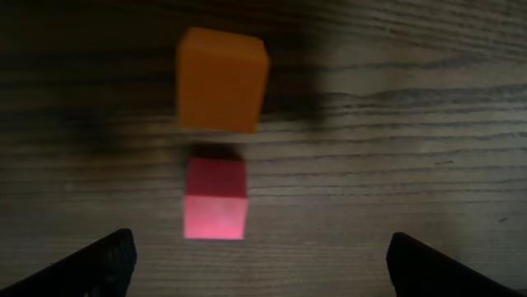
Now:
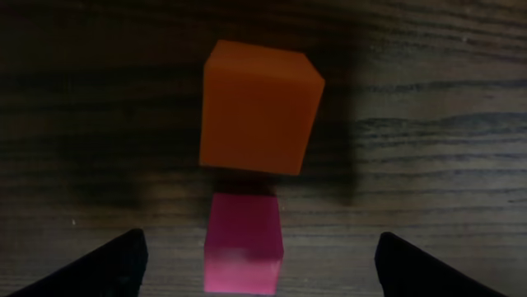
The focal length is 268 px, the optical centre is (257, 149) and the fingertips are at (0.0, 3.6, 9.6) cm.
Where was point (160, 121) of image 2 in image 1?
[144, 94]
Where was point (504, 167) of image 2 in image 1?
[428, 134]
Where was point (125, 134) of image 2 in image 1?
[115, 106]
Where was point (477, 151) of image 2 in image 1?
[406, 120]
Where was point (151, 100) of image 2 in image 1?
[135, 76]
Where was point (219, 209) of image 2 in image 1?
[195, 171]
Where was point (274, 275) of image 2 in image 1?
[241, 220]
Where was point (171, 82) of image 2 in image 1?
[152, 61]
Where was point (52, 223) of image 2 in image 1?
[51, 186]
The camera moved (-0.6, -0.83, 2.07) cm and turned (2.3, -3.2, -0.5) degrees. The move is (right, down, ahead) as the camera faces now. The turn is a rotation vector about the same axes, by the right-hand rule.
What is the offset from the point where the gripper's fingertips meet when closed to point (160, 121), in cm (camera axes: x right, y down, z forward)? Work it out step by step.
Same point in image 1: (144, 94)
Lens distortion: small
Without the rotation = (144, 94) rotated by (-2.3, 3.2, 0.5) degrees = (162, 105)
Shift in y = 105 − 121 = -16 px
Pixels from centre = 105 − 149 = -44 px
Depth = (focal length × move down − pixels from centre × move ahead) / shift = (268 × (-0.83) − (-44) × 2.07) / (-16) = (-222.44 − (-91.08)) / (-16) = -131.36 / (-16) = 8.2 cm
Right of the camera = (x − centre x) × depth / focal length = (160 − 257) × 8.2 / 268 = -3.0 cm
Down from the camera = (y − centre y) × depth / focal length = (121 − 149) × 8.2 / 268 = -0.9 cm
From the fingertips = (right, down, depth) − fingertips = (-3.0, -0.9, 8.2) − (0.0, 3.6, 9.6) = (-3.0, -4.5, -1.4) cm
Would the fingertips close on that exact spot? no
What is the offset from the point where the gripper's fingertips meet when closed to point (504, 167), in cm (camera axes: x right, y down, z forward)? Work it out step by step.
Same point in image 1: (428, 134)
Lens distortion: small
Without the rotation = (428, 134) rotated by (-2.3, 3.2, 0.5) degrees = (450, 146)
Shift in x = 450 − 504 = -54 px
Pixels from centre = 450 − 257 = 193 px
Depth = (focal length × move right − pixels from centre × move ahead) / shift = (268 × (-0.6) − 193 × 2.07) / (-54) = (-160.8 − 399.51) / (-54) = -560.31 / (-54) = 10.4 cm
Right of the camera = (x − centre x) × depth / focal length = (504 − 257) × 10.4 / 268 = 9.6 cm
Down from the camera = (y − centre y) × depth / focal length = (167 − 149) × 10.4 / 268 = 0.7 cm
From the fingertips = (right, down, depth) − fingertips = (9.6, 0.7, 10.4) − (0.0, 3.6, 9.6) = (9.6, -2.9, 0.8) cm
Would the fingertips close on that exact spot? no
